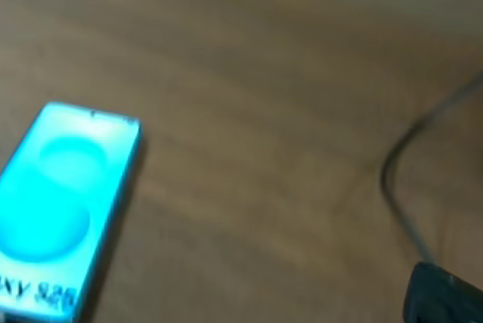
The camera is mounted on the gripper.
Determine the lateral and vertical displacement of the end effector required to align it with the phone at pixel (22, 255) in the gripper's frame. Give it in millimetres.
75 mm to the left and 89 mm down
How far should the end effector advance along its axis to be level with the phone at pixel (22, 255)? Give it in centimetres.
10.8 cm
